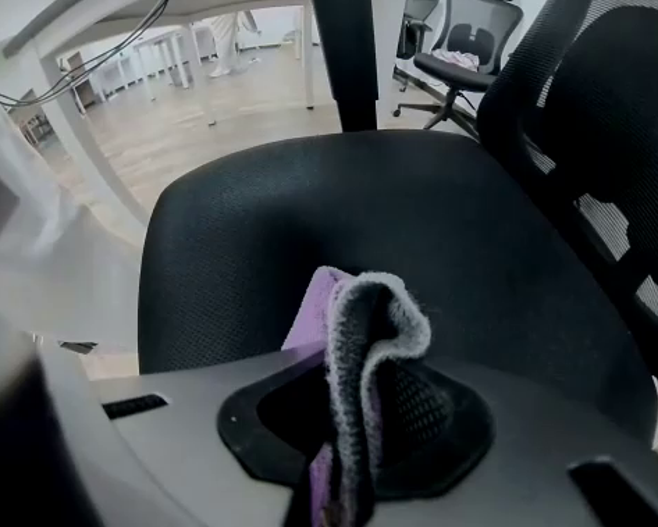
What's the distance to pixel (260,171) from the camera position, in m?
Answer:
Estimated at 0.174 metres.
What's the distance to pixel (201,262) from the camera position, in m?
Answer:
Estimated at 0.144 metres.
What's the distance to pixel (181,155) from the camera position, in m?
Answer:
Estimated at 1.029 metres.
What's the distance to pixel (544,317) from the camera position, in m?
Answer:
Estimated at 0.114 metres.
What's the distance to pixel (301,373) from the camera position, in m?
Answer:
Estimated at 0.077 metres.
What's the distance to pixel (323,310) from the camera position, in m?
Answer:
Estimated at 0.125 metres.
